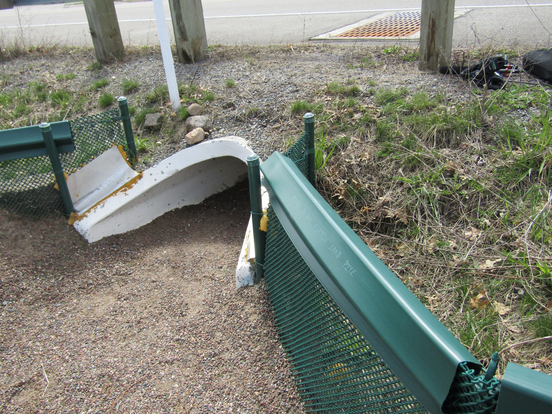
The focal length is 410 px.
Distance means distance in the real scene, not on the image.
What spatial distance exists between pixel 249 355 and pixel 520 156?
2.56 metres

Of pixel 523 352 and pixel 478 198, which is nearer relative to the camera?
pixel 523 352

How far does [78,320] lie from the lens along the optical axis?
308 centimetres

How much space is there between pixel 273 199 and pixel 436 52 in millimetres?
3226

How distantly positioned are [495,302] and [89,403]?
8.37 feet

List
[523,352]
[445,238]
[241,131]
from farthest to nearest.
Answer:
[241,131] > [445,238] > [523,352]

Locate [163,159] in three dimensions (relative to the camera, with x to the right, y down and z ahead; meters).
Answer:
(-1.23, -0.52, 4.47)

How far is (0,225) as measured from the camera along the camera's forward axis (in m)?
3.83

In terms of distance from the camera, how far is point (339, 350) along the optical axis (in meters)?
1.78

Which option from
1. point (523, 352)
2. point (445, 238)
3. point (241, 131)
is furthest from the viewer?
point (241, 131)

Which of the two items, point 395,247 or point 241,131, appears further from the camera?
point 241,131

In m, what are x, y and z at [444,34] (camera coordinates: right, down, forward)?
(1.79, -1.82, 4.34)

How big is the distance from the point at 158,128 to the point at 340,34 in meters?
3.86

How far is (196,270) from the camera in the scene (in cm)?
354

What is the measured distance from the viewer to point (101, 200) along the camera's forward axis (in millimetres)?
4230

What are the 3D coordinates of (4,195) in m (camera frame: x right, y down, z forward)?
(-2.62, -0.11, 3.96)

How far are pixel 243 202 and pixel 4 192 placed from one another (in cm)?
237

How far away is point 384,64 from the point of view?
509 cm

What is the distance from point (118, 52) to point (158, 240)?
11.9ft

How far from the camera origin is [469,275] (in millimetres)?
2824

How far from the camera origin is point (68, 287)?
136 inches

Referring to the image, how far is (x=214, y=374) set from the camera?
95.8 inches

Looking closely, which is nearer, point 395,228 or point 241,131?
point 395,228
